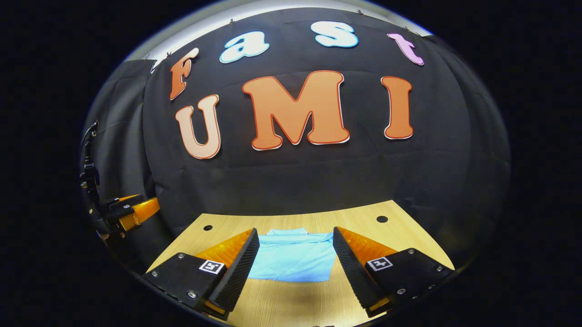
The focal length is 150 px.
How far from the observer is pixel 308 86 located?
463 mm

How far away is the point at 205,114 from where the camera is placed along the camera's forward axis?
0.550 metres

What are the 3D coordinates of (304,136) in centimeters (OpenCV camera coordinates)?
(4.8, -13.4, 54.3)

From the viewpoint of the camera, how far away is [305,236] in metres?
0.518

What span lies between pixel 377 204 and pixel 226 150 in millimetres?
810

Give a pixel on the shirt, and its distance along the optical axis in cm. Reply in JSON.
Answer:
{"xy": [293, 259], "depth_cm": 40.2}

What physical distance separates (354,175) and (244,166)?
487 mm

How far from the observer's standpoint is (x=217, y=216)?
2.420 ft

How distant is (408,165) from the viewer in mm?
548

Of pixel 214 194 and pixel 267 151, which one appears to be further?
pixel 214 194

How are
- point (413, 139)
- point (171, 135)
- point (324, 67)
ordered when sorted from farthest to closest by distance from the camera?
1. point (171, 135)
2. point (413, 139)
3. point (324, 67)

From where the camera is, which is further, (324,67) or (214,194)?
(214,194)

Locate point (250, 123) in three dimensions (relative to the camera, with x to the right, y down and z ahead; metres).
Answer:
(-0.168, -0.200, 0.549)

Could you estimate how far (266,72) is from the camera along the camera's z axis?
18.23 inches

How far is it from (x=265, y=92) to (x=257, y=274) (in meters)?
0.724

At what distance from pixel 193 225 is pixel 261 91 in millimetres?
863

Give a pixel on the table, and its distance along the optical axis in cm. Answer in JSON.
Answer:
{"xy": [363, 225], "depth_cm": 52.8}

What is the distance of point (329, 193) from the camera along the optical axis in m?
0.646

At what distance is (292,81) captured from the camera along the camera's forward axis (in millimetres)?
465
